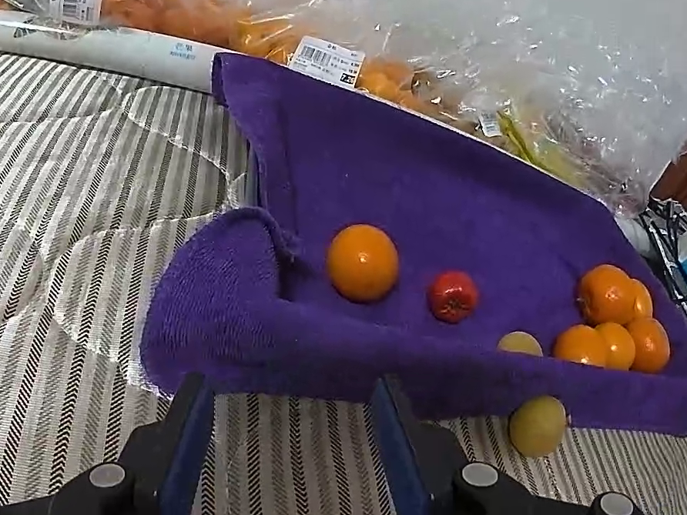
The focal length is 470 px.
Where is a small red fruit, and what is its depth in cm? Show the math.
Position in the image: (452, 295)
Opposite edges: (430, 310), (474, 282)
Span in the image = √((474 − 430)² + (310 − 282)²) = 52 px
Actual span ≈ 2.5 cm
Distance = focal length × actual span ÷ span in the image = 470 × 2.5 ÷ 52 = 22.6 cm
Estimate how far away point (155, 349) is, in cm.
15.0
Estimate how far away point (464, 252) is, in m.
0.278
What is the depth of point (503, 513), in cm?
6.6
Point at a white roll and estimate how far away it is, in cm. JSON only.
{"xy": [85, 42], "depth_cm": 27.3}
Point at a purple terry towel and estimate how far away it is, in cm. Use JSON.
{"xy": [416, 193], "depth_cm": 30.4}
